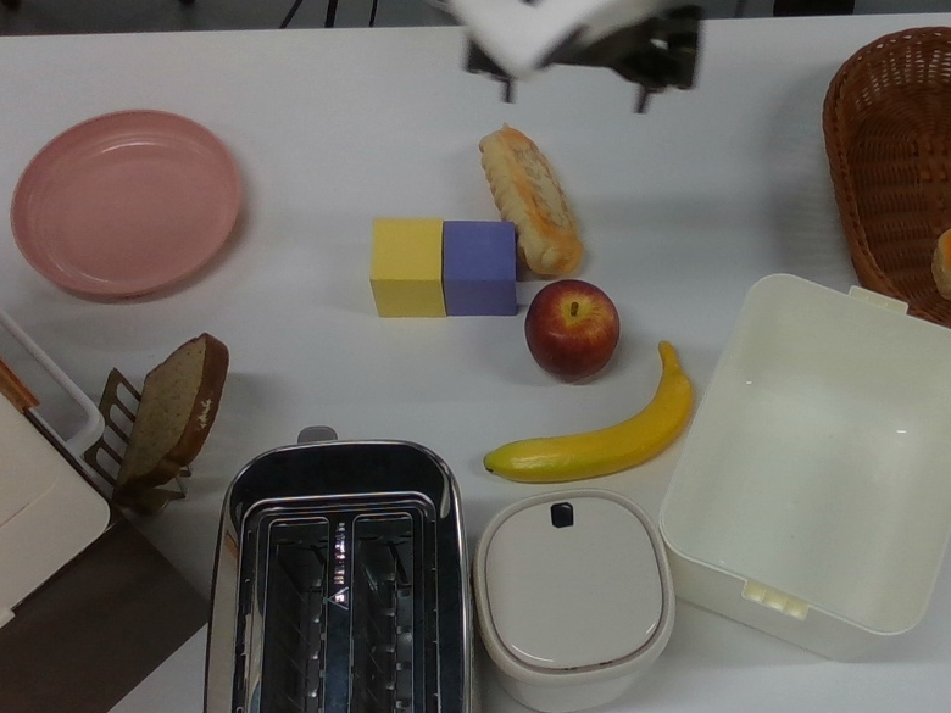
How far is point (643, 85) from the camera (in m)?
0.715
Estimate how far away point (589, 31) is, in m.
0.571
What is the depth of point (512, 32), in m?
0.551
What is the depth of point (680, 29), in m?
0.661
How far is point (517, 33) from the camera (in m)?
0.551
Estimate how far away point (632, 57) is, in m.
0.698
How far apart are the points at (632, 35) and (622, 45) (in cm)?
0.8
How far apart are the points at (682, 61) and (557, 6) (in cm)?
15.5
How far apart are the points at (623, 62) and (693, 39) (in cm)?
4.6
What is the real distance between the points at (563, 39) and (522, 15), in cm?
2.5
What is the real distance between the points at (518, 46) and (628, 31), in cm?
8.9
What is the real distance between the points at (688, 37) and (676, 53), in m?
0.016
